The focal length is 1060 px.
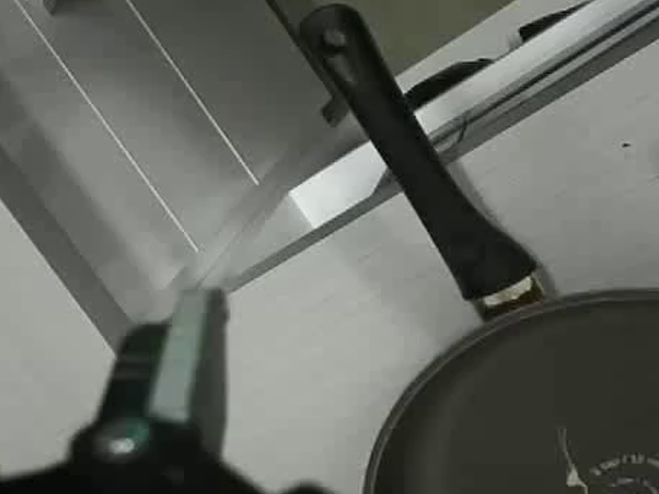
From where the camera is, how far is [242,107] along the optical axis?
131.7 centimetres

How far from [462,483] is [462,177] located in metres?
0.202

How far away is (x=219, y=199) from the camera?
1.100 meters

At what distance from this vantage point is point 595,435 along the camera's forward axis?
0.654 m

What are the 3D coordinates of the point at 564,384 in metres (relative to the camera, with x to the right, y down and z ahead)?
(0.141, 0.083, 0.646)

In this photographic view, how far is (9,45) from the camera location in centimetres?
90.1

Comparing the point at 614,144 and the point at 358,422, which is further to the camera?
the point at 358,422

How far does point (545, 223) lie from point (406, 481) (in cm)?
18.6

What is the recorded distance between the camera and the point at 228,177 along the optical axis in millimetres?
1148

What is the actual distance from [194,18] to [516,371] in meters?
0.807

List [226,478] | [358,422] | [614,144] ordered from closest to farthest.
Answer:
[226,478] → [614,144] → [358,422]

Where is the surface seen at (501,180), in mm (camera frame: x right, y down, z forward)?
(100, -39, 620)

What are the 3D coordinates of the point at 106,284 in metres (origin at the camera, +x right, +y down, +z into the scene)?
(-0.173, 0.029, 0.823)

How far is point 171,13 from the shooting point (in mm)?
1264

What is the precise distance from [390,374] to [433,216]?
0.515ft

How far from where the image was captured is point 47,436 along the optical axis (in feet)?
2.521

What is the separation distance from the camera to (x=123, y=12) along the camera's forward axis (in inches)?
45.60

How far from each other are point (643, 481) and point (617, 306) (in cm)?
12.3

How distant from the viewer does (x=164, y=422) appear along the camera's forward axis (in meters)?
0.118

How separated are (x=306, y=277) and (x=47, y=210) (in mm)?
207

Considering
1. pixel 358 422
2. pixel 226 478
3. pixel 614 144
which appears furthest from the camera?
pixel 358 422

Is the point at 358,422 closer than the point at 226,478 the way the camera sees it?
No
